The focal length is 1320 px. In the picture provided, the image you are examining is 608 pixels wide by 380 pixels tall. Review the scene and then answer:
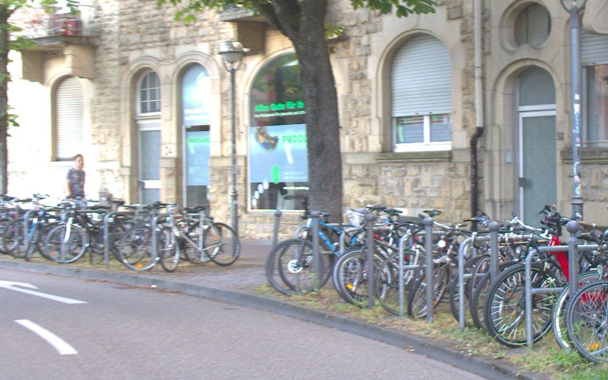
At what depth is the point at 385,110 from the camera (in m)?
23.6

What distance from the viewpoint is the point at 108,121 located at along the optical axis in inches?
1195

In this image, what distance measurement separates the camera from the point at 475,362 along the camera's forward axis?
426 inches

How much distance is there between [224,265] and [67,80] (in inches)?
468

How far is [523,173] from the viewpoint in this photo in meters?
20.8

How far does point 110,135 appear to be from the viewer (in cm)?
3029

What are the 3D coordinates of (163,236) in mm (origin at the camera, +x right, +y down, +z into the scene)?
(-2133, 696, 20064)

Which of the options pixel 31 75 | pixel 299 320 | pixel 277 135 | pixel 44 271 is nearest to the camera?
pixel 299 320

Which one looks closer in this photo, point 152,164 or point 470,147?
point 470,147

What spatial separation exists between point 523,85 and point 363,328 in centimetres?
852

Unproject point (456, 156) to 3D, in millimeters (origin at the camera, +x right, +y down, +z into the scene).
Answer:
(2493, -545, 21643)

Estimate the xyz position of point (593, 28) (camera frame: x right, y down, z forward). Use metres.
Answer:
(3.83, -2.12, 17.48)

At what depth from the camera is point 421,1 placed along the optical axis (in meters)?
18.7

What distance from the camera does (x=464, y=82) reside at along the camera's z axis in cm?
2167

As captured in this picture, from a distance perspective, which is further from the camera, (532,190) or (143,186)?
(143,186)

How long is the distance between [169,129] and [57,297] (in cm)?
1213

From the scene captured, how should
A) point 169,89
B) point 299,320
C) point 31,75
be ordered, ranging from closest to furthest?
point 299,320, point 169,89, point 31,75

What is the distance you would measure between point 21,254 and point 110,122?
282 inches

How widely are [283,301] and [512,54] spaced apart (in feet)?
22.2

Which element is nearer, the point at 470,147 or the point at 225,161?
the point at 470,147

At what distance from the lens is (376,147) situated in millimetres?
23812

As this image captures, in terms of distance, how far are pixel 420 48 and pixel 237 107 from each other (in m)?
5.51

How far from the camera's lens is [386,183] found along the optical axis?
2344 centimetres
